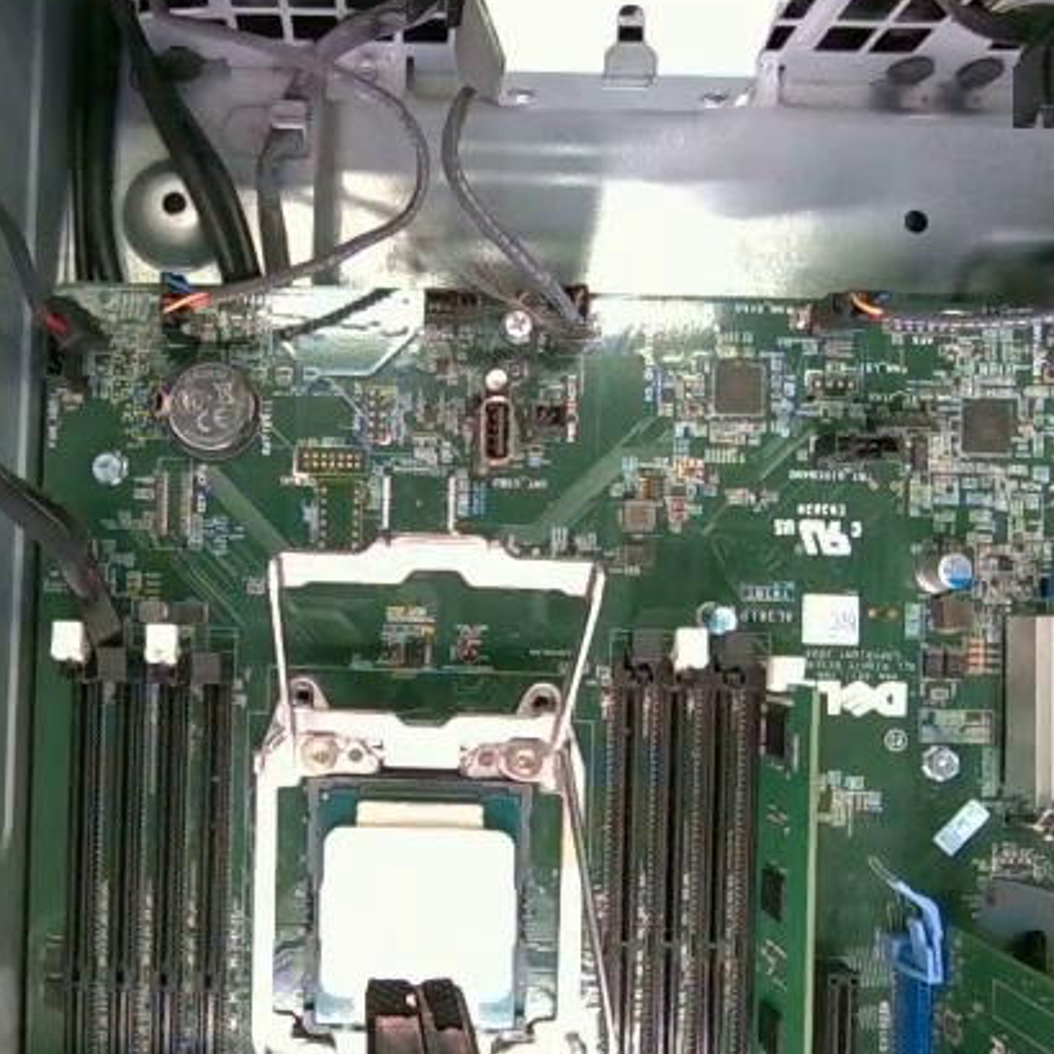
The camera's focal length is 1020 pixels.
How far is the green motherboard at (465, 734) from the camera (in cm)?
23.6
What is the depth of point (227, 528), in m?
0.24
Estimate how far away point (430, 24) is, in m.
0.24
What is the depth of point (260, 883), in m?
0.23
